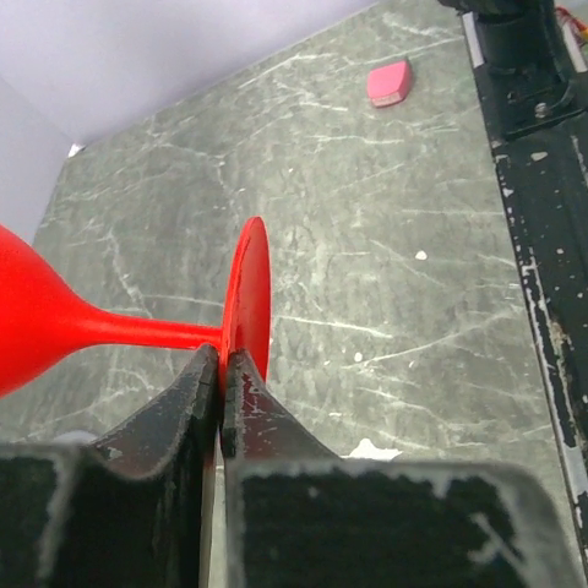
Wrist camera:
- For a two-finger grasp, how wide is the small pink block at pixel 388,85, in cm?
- 4.7 cm or so.
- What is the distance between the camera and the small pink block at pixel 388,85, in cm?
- 57.4 cm.
